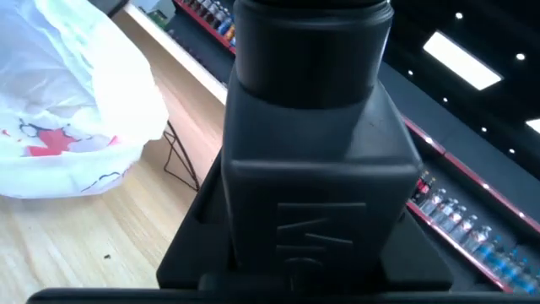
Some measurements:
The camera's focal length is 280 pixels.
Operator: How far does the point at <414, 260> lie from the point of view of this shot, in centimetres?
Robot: 7.0cm
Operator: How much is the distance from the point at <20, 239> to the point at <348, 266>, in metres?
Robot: 0.258m
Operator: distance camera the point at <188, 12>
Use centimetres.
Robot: 181.8cm
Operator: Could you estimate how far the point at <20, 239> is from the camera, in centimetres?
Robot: 21.1cm
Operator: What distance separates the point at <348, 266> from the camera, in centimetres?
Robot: 6.9cm
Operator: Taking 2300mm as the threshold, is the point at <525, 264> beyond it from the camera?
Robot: no
